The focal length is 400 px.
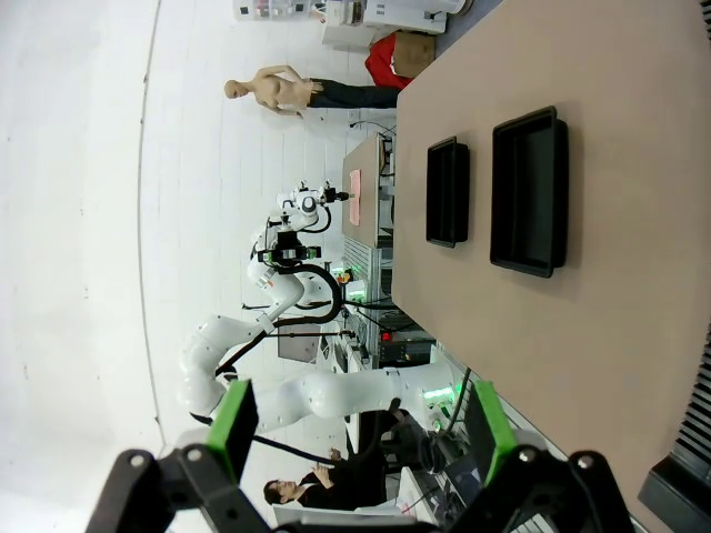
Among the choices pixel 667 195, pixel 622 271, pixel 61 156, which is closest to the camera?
pixel 667 195

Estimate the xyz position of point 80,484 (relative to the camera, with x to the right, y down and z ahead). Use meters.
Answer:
(-2.813, 2.122, 2.964)

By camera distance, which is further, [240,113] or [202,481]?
[240,113]

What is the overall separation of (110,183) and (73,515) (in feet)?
11.41

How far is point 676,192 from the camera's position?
0.823ft

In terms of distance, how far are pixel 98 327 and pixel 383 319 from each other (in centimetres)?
253.0

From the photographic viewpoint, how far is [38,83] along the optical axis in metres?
2.51

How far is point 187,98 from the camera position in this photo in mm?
3021

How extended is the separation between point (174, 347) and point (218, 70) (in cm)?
248.3

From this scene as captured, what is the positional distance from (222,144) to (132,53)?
1286mm

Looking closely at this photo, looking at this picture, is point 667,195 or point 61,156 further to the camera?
point 61,156

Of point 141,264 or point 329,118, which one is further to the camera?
point 329,118

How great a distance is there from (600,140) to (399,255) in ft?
2.45

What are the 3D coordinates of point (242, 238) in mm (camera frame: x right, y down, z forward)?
(-972, -333, 3314)

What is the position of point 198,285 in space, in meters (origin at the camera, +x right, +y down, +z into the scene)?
(-1.352, 0.077, 3.236)

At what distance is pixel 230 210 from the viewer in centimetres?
325.5

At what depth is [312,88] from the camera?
2953 millimetres

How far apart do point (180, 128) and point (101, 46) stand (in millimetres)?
1227

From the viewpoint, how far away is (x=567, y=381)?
40.0 centimetres

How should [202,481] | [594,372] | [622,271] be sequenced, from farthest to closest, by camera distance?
[594,372] > [622,271] > [202,481]

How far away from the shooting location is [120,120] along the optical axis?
284.4 cm

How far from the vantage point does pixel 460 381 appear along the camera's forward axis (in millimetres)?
1002

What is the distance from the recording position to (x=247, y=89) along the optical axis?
302.7 centimetres
